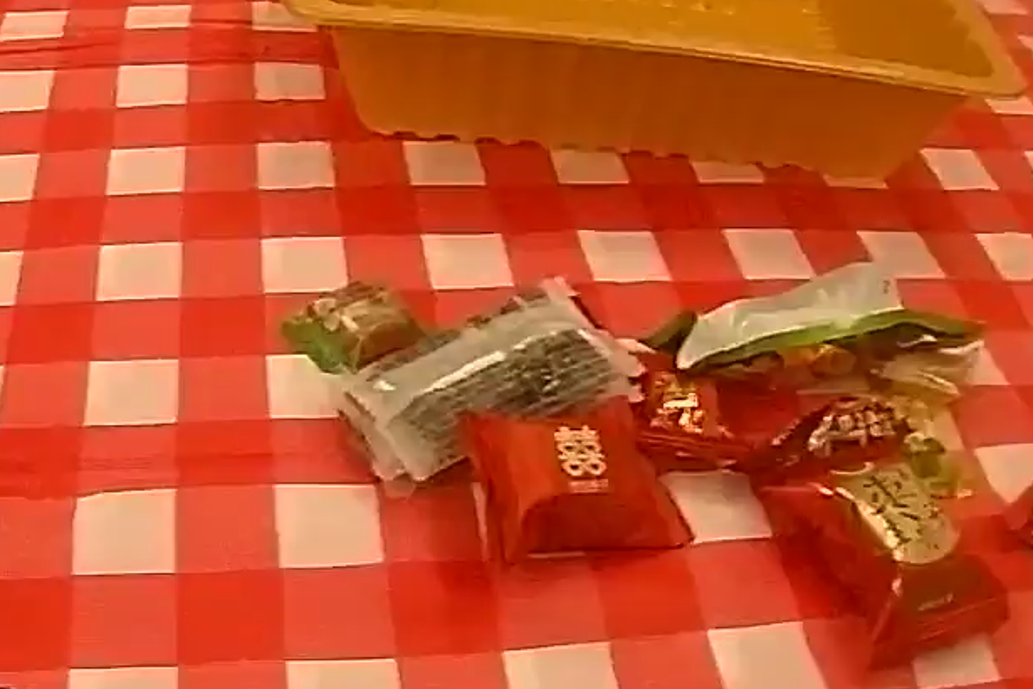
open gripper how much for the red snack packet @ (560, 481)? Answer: 3.6 cm
